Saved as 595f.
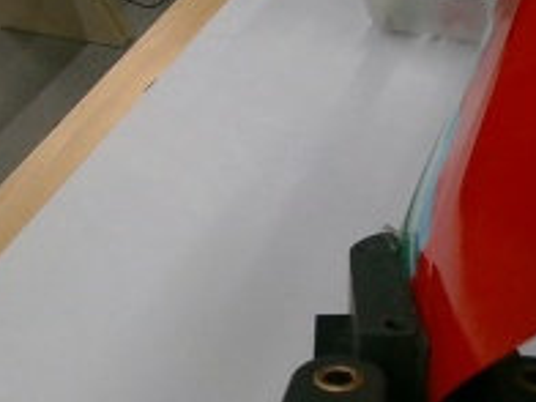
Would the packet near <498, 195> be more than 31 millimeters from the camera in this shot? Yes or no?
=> Yes.
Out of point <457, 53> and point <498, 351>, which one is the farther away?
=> Point <457, 53>.
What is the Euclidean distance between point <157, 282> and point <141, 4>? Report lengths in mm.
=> ~1616 millimeters.
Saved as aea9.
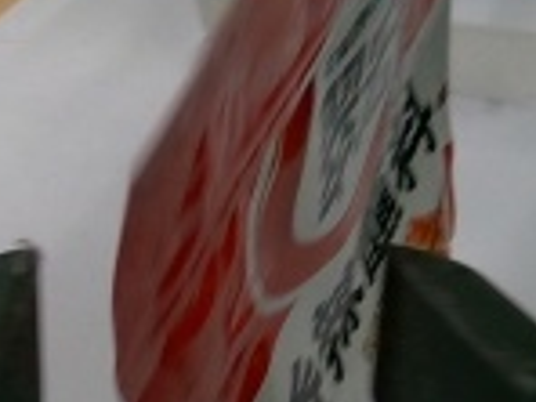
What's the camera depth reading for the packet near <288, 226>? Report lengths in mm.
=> ~147 millimeters.
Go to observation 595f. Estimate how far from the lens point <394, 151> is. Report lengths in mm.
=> ~399 millimeters.
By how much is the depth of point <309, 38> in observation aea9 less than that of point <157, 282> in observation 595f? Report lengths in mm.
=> 255 millimeters.
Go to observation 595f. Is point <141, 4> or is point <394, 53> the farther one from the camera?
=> Point <141, 4>.
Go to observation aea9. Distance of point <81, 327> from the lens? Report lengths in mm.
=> ~354 millimeters.
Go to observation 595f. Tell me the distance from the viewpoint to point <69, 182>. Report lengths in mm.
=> ~485 millimeters.
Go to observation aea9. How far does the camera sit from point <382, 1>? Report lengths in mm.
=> ~156 millimeters.
